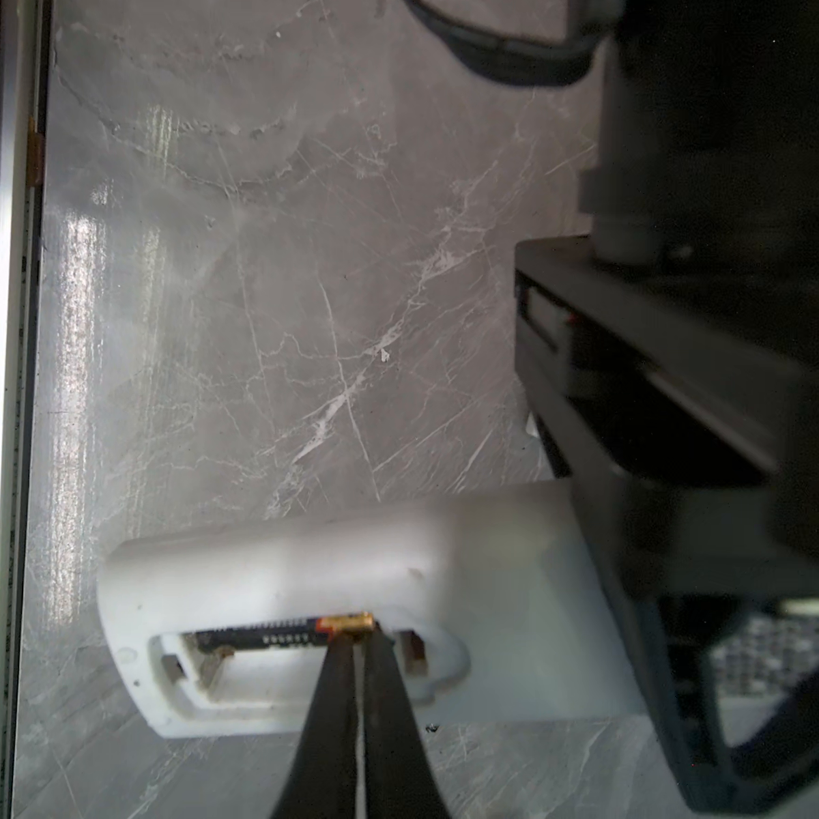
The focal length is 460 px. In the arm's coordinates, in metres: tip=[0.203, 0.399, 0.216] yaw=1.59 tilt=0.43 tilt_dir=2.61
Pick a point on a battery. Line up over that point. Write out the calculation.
Battery: pixel (274, 627)
Where the gripper would land: (289, 449)
Gap right in the picture ≈ -0.018 m
Gap up in the picture ≈ 0.003 m
Picture right, in the arm's axes = (cos(yaw), sin(yaw)) = (cos(1.59), sin(1.59)) = (-0.019, 1.000)
Picture up, in the arm's axes = (-sin(yaw), cos(yaw)) = (-1.000, -0.019)
Move = gap right × picture right + gap up × picture up = -0.018 × (-0.019, 1.000) + 0.003 × (-1.000, -0.019) = (-0.003, -0.018) m
Goal = tip + move = (0.203, 0.399) + (-0.003, -0.018) = (0.200, 0.381) m
Length of the move = √((-0.003)² + (-0.018)²) = 0.018 m
Lined up to begin with (within 0.02 m)? 0.018 < 0.02, so yes
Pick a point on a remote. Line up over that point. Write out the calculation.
Remote: pixel (295, 561)
Where the gripper would land: (289, 449)
Gap right in the picture ≈ -0.014 m
Gap up in the picture ≈ 0.019 m (as if seen from straight overhead; perspective puts the point's pixel below the landing spot)
Picture right, in the arm's axes = (cos(yaw), sin(yaw)) = (cos(1.59), sin(1.59)) = (-0.019, 1.000)
Picture up, in the arm's axes = (-sin(yaw), cos(yaw)) = (-1.000, -0.019)
Move = gap right × picture right + gap up × picture up = -0.014 × (-0.019, 1.000) + 0.019 × (-1.000, -0.019) = (-0.019, -0.014) m
Goal = tip + move = (0.203, 0.399) + (-0.019, -0.014) = (0.184, 0.385) m
Length of the move = √((-0.019)² + (-0.014)²) = 0.024 m
Lined up to begin with (within 0.02 m)? 0.024 ≥ 0.02, so no
